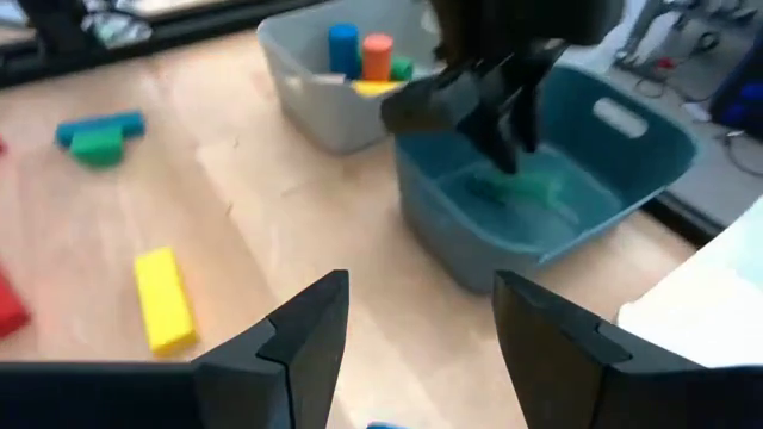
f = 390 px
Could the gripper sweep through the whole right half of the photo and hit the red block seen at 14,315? no
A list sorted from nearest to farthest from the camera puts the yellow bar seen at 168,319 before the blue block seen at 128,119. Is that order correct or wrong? correct
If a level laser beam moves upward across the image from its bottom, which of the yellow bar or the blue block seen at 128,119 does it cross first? the yellow bar
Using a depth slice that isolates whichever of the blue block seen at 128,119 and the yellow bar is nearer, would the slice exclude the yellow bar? no
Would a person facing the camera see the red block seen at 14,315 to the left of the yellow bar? no
